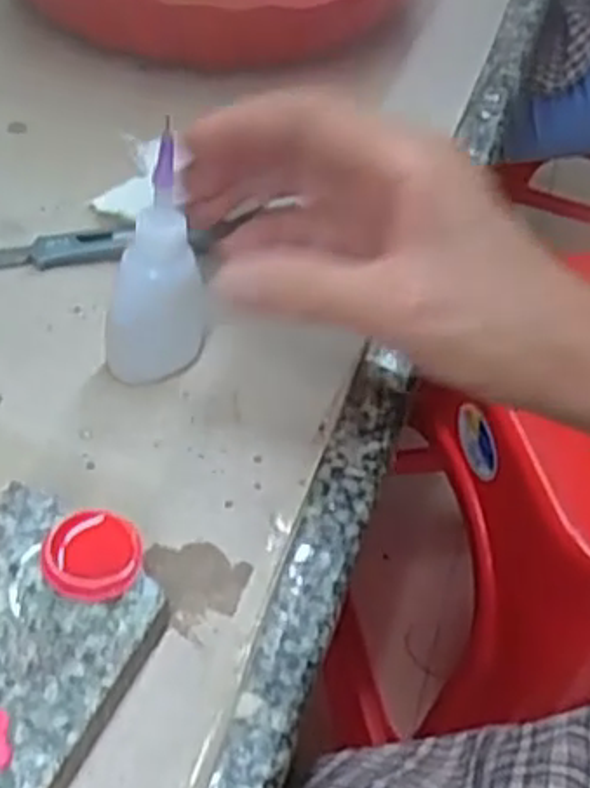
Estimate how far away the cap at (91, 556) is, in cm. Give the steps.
Edge pixels: (39, 558), (143, 558)
Actual size ≈ 2.9 cm
Size in the image = 143 − 39 = 104 px
Focal length ≈ 1010 px
Distance from the camera = focal length × actual size / size in the image = 1010 × 2.9 / 104 = 28.2 cm
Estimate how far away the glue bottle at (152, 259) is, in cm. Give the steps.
Edge pixels: (163, 132), (163, 381)
Actual size ≈ 8.1 cm
Size in the image = 381 − 132 = 249 px
Distance from the camera = focal length × actual size / size in the image = 1010 × 8.1 / 249 = 32.9 cm
